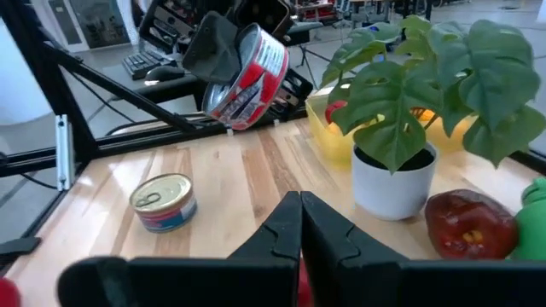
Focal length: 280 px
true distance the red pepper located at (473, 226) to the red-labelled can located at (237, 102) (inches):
9.3
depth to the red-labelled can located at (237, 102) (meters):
0.213
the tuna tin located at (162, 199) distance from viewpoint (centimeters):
37.6
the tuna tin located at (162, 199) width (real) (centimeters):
7.7
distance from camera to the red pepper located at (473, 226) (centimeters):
25.0
